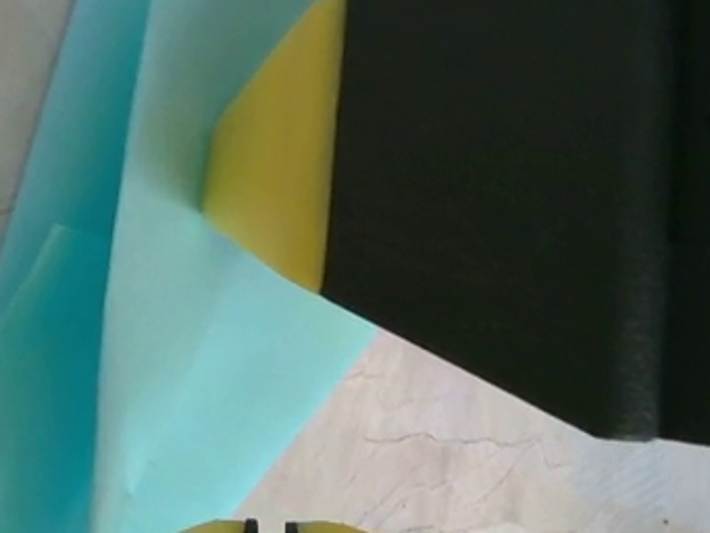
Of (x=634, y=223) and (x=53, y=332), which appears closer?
(x=634, y=223)

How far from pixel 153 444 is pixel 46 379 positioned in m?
0.025

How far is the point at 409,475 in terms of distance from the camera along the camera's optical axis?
20.2 cm

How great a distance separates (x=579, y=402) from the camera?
7.9 cm

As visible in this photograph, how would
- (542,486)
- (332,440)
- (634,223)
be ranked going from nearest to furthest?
1. (634,223)
2. (332,440)
3. (542,486)

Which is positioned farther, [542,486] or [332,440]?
[542,486]

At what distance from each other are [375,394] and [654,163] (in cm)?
11.5

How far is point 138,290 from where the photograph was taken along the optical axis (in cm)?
12.3

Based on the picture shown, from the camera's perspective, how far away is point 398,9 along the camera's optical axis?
0.089m

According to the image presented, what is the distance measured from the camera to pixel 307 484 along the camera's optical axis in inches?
6.59

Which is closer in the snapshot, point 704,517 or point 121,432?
point 121,432

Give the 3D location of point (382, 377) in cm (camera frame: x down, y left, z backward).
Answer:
(2.5, -0.6, -18.6)

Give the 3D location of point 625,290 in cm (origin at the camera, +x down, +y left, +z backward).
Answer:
(0.2, -2.5, -7.8)

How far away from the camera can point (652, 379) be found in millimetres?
79

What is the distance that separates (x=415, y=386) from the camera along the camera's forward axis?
0.199 m

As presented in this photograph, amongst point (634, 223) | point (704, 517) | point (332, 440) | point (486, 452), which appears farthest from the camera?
point (704, 517)

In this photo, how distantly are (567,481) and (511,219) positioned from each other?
9.45 inches

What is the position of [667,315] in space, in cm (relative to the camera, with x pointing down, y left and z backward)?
(0.5, -2.9, -8.1)

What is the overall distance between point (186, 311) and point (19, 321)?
0.102ft

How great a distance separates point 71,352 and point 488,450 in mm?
153

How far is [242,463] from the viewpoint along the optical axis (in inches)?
5.87

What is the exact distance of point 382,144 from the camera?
89mm
